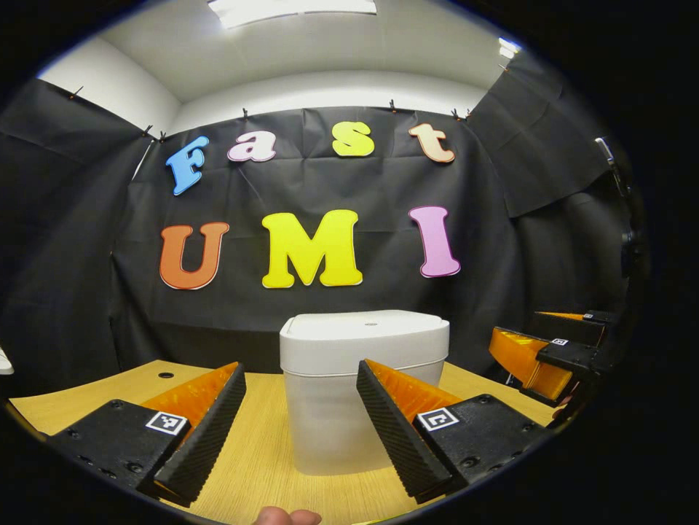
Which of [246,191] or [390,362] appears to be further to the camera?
[246,191]

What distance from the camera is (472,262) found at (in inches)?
31.93

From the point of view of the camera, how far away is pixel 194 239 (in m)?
0.717

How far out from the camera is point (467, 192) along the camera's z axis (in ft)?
2.810

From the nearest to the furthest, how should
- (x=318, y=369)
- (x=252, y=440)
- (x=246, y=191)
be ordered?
(x=318, y=369) < (x=252, y=440) < (x=246, y=191)

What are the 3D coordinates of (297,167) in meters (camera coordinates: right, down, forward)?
(-0.191, -0.430, 0.836)

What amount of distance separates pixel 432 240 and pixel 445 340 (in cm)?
65.1

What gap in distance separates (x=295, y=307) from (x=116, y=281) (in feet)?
2.501

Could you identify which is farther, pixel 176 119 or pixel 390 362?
pixel 176 119

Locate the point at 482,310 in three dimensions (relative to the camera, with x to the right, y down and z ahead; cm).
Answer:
(51.4, 19.8, 76.4)

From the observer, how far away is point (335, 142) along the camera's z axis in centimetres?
87.7

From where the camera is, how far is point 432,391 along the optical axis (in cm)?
9.9

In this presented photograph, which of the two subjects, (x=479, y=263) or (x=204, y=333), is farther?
(x=479, y=263)

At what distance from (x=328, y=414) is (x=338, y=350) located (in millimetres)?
89

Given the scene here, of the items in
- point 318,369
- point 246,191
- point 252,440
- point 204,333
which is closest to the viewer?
point 318,369

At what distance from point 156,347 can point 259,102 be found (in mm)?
1516

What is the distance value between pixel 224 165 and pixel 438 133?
3.373ft

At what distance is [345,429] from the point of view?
19.6 centimetres

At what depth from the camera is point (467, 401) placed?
0.076 m

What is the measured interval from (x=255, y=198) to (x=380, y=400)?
85.0 centimetres

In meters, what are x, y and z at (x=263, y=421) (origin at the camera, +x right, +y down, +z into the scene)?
(-0.162, 0.389, 0.365)

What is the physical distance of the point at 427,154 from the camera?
91.0cm

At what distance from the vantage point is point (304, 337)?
20.1 centimetres
